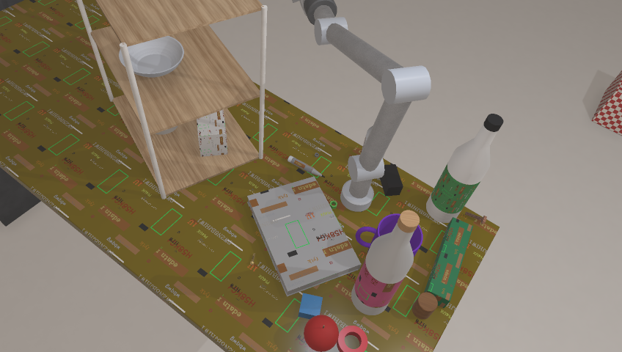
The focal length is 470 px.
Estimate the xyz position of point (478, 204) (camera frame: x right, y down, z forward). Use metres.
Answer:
(0.752, 0.130, 2.092)

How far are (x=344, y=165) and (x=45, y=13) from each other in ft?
3.286

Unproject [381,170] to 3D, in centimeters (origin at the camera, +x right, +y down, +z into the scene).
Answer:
(14.5, -1.1, 96.6)

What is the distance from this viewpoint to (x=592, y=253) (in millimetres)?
1997

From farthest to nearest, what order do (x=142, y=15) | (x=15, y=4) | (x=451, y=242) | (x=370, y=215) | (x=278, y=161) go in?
(x=15, y=4), (x=278, y=161), (x=370, y=215), (x=451, y=242), (x=142, y=15)

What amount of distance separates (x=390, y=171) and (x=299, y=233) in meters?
0.272

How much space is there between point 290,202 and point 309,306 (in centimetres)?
23.9

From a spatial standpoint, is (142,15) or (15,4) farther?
(15,4)

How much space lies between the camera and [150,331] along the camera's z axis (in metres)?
1.618

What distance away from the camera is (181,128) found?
3.774 ft

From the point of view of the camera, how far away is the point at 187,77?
0.970 metres

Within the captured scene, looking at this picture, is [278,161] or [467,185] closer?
[467,185]

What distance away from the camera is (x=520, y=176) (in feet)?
7.282

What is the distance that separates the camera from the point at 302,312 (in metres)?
0.882

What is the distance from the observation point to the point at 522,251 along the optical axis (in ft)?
6.459

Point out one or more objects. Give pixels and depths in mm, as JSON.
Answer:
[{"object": "box", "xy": [449, 261], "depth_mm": 964}]

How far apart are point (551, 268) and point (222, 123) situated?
1559 millimetres

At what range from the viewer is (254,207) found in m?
1.010
